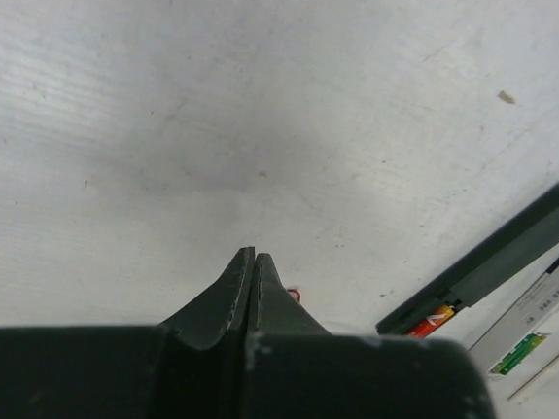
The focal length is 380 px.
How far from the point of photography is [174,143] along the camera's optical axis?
0.517 feet

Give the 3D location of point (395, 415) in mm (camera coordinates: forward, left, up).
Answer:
(29, -9, -16)

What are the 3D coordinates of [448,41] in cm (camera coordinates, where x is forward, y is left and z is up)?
(16.4, -7.2, 7.1)

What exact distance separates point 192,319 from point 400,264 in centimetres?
18.1

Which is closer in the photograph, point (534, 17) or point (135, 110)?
point (135, 110)

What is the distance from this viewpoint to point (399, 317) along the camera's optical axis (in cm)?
25.4

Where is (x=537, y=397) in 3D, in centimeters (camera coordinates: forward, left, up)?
(41.0, -27.6, -20.1)

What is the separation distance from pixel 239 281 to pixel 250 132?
7.8cm

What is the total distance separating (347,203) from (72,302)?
14.9 cm

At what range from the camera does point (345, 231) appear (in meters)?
0.209

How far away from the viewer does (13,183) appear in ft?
0.489

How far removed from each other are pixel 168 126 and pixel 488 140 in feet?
0.523

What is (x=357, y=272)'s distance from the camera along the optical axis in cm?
22.9

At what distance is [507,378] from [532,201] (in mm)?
223

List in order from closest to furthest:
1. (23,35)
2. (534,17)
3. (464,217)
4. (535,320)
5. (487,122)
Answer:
(23,35) < (534,17) < (487,122) < (464,217) < (535,320)

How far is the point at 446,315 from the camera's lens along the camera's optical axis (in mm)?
259

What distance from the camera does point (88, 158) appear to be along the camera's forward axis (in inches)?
5.97

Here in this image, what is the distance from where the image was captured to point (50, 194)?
0.155 metres

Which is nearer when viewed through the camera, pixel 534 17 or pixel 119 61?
pixel 119 61

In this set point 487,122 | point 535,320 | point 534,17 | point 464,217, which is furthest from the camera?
point 535,320

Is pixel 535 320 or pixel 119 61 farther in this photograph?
pixel 535 320

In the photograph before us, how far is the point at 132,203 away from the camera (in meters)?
0.167

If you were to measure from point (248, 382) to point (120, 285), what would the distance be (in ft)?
0.587
